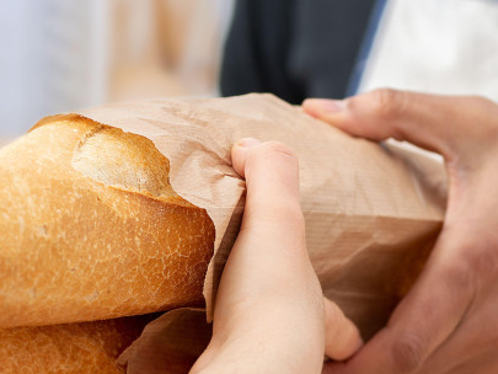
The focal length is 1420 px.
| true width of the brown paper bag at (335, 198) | 14.8 centimeters |
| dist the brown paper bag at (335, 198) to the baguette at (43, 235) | 20.7 centimeters |
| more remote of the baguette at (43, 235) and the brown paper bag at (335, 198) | the brown paper bag |
